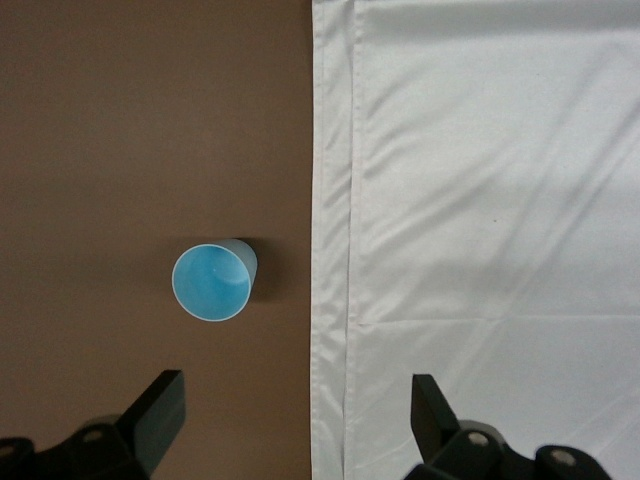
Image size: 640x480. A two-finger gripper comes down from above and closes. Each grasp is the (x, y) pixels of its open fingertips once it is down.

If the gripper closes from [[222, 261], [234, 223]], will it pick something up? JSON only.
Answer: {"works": true}

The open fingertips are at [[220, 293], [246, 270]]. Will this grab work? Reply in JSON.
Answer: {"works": false, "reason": "finger_hits_object"}

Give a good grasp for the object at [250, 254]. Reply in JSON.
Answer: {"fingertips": [[232, 259], [250, 240]]}

